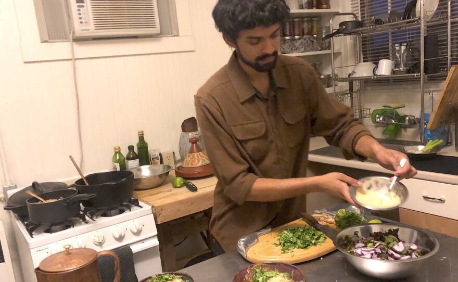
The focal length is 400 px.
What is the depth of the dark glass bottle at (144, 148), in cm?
246.3
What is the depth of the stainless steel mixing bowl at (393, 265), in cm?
96.6
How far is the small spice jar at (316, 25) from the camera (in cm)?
297.5
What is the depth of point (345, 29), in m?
2.57
